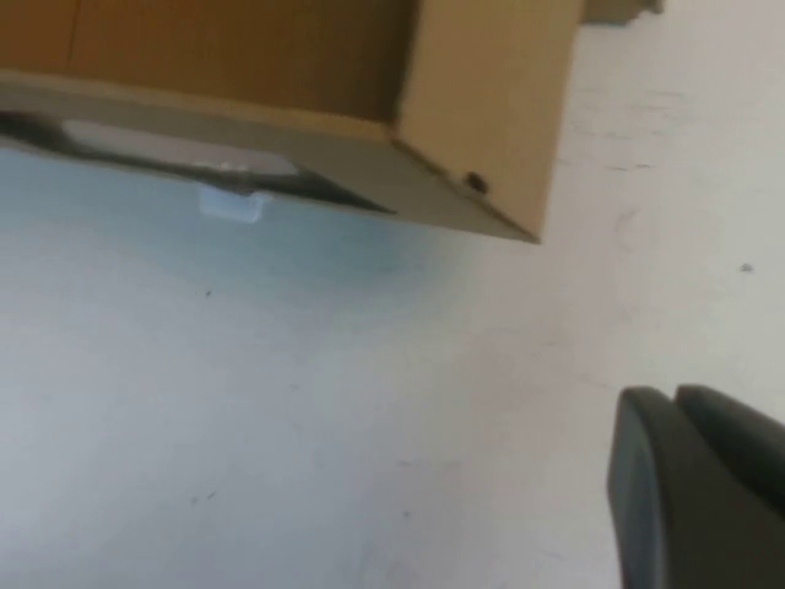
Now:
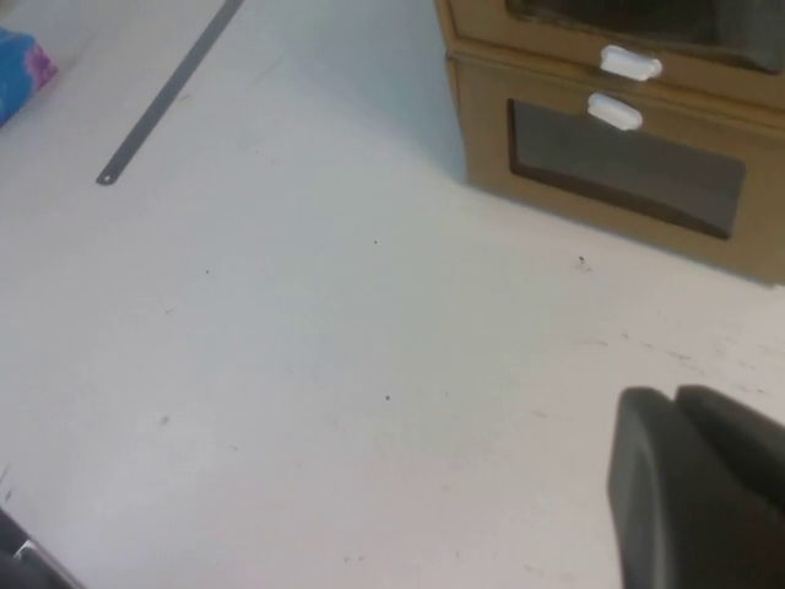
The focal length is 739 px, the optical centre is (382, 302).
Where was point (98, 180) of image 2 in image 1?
out of view
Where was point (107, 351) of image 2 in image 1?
out of view
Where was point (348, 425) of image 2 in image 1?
[174, 326]
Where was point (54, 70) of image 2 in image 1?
out of view
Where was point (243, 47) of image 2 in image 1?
out of view
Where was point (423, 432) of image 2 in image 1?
[261, 313]
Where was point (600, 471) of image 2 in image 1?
[472, 309]
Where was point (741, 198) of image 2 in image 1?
out of view
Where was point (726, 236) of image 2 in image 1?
out of view
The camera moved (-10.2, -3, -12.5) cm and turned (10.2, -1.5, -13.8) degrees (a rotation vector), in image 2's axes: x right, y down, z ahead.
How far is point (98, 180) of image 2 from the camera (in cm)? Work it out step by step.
Same point in image 1: out of view, so can't triangulate
Depth by eye ≈ 86.1 cm
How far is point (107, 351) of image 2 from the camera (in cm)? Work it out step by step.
Same point in image 1: out of view, so can't triangulate
Depth by eye ≈ 70.5 cm
